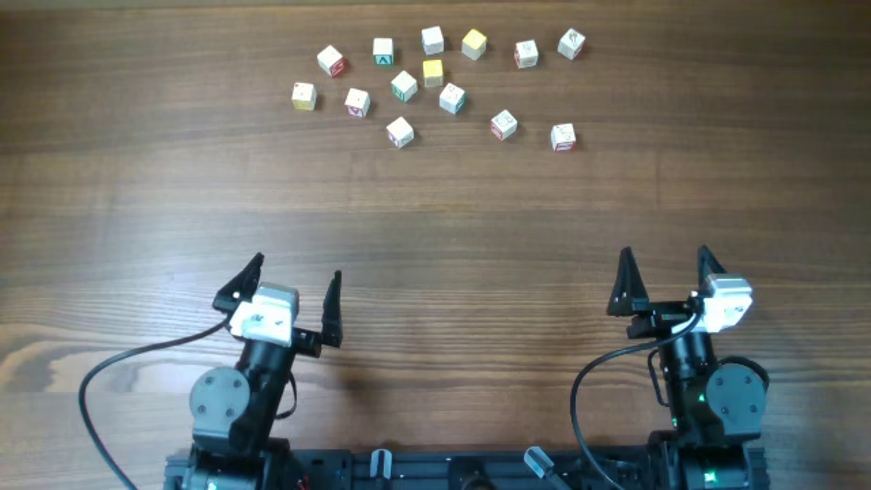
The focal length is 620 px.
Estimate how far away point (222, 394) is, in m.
0.585
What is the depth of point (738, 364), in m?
0.594
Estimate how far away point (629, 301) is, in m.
0.677
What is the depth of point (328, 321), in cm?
68.7
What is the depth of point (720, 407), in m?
0.580
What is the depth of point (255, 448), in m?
0.625
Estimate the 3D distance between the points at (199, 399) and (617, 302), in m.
0.460
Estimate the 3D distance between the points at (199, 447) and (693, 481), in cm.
50.4
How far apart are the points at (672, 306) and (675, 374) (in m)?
0.075
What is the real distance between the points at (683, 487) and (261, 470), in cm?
43.2
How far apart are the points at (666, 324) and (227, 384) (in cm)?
45.5
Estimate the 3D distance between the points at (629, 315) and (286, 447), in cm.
42.1
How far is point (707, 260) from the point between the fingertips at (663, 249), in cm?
5.2
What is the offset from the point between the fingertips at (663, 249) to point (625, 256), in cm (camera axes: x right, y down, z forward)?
-5.1, 0.8, -1.7
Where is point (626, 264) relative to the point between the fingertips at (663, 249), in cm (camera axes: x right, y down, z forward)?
-5.1, 1.7, -2.4
